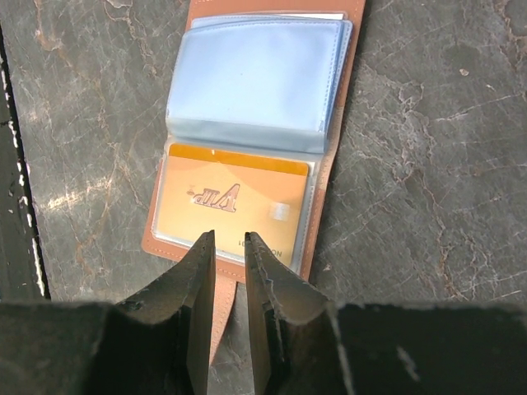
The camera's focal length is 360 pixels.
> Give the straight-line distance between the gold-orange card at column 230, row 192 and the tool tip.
1.9 inches
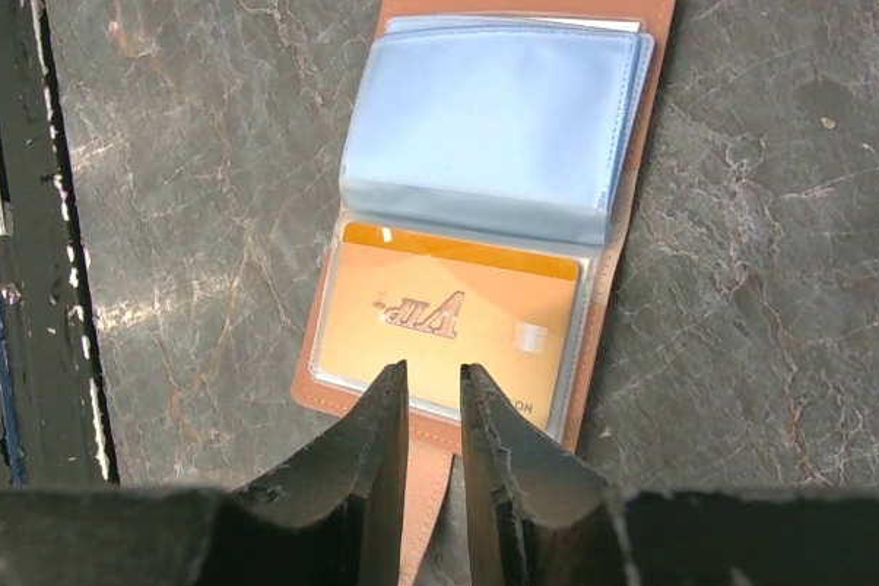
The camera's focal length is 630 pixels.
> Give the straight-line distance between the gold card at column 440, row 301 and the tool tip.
2.4 inches
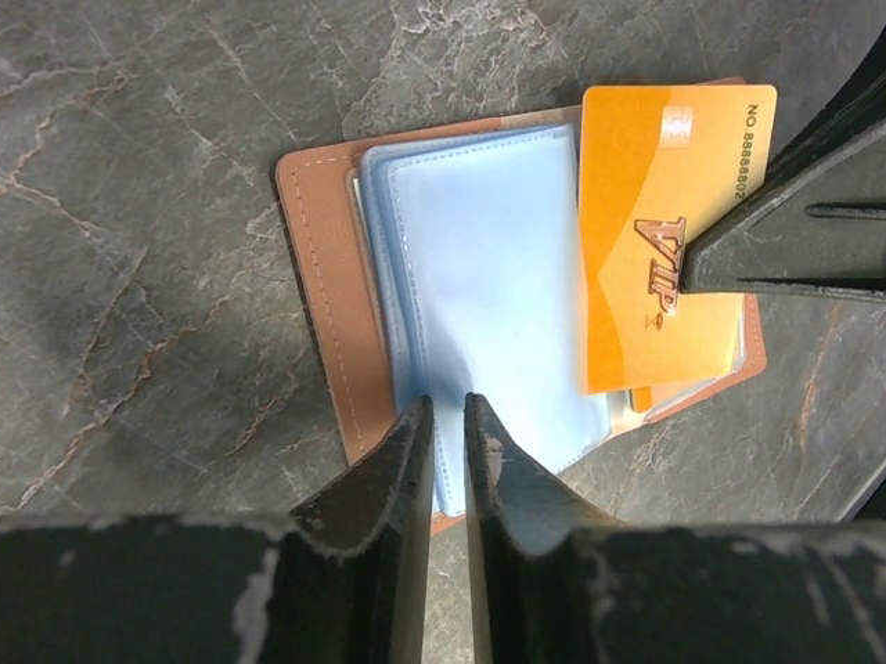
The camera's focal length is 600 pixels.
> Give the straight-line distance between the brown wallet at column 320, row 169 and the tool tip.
2.5 inches
